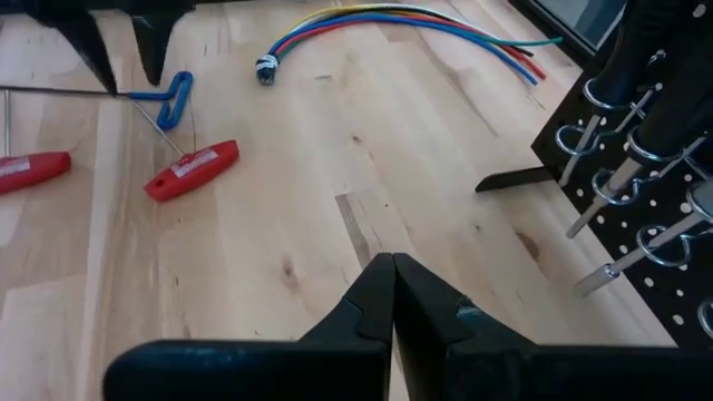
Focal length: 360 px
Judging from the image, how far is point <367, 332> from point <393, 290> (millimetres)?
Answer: 20 millimetres
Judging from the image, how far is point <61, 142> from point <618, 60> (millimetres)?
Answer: 399 millimetres
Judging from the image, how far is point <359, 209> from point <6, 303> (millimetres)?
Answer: 235 millimetres
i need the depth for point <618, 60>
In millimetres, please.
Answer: 184 millimetres
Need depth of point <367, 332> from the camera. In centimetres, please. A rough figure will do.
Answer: 6 centimetres
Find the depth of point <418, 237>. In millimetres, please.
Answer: 279 millimetres
